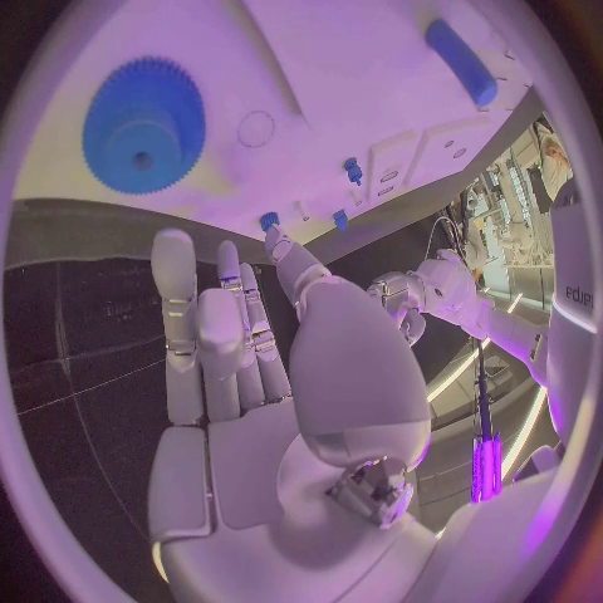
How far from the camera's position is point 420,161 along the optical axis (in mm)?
150

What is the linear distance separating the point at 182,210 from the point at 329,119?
12.4 centimetres

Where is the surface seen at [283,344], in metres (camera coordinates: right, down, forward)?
(-0.067, 0.193, 0.926)

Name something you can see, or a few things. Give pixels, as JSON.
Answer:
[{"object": "gear", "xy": [143, 123]}, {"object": "board", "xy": [341, 76]}]

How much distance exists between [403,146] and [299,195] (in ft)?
0.387

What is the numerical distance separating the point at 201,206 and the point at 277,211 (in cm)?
8.5

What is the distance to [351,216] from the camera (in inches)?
11.04

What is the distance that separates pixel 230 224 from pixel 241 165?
7.1cm

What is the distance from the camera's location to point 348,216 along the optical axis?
27.5cm

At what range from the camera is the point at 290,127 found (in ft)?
0.287

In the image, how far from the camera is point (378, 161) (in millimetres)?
139

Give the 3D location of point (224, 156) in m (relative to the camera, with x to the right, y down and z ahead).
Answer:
(-0.046, -0.075, 0.089)

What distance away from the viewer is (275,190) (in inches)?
5.73

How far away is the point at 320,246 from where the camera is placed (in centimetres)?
40.1

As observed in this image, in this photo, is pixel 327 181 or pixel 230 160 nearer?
pixel 230 160

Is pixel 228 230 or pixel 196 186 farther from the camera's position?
pixel 228 230

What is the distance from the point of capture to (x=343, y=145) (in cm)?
11.4

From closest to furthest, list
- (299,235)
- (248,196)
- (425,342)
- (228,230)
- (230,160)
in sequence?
(230,160) < (248,196) < (228,230) < (299,235) < (425,342)
